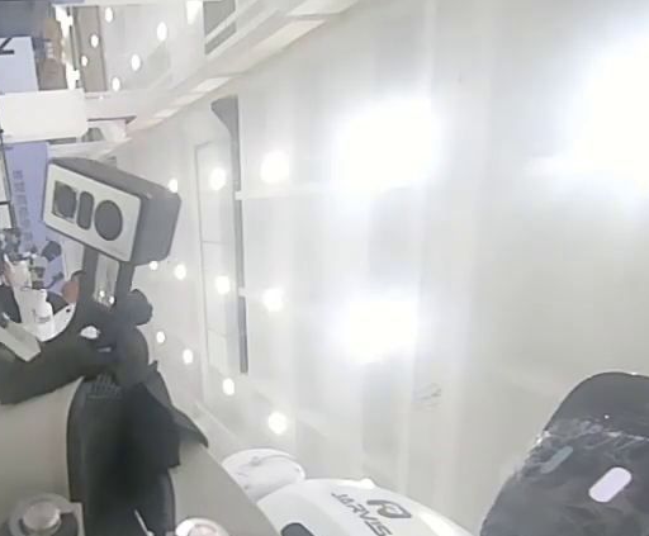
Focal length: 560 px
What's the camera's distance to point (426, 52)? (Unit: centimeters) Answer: roughly 408.1 cm
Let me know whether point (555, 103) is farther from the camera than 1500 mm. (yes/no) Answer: yes
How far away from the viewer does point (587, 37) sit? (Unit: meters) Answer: roughly 3.232 m
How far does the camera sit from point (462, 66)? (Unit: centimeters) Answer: roughly 383.3 cm
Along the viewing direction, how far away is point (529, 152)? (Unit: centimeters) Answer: roughly 349.9 cm
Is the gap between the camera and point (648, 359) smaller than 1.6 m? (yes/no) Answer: no
